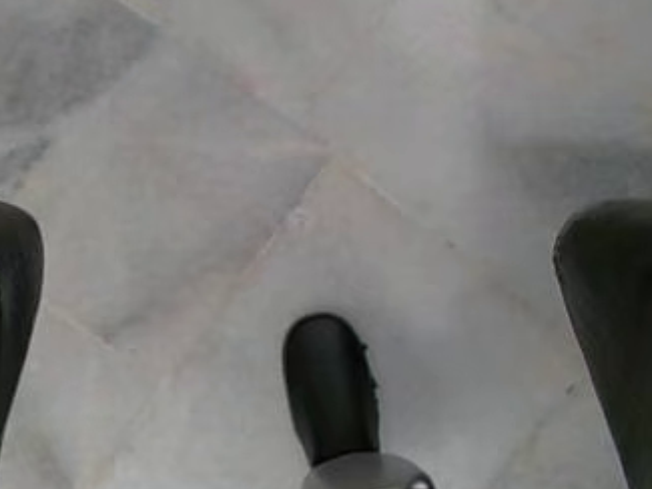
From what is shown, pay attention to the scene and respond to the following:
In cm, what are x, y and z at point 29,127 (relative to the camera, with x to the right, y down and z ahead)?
(-25.1, -9.9, 66.4)

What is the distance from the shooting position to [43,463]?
2.225 ft

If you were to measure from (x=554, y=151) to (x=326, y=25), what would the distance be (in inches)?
8.44

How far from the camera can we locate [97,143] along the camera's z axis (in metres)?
0.666

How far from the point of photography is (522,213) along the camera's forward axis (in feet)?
2.237

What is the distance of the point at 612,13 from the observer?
67.7 cm

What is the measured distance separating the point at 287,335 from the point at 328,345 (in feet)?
0.125

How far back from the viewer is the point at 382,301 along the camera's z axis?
2.219 feet

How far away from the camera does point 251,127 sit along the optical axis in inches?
26.31

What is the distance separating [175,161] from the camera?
0.668 m

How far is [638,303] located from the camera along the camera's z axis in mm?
88

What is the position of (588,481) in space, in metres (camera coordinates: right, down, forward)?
(0.210, 0.190, 0.690)

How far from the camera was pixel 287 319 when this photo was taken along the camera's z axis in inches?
26.49

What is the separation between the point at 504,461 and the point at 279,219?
10.53 inches

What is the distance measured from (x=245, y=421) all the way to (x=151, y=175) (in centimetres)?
21.9

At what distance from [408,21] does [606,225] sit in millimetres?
598

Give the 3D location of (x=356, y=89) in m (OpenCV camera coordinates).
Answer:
(0.025, -0.129, 0.670)

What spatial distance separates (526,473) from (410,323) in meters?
0.153
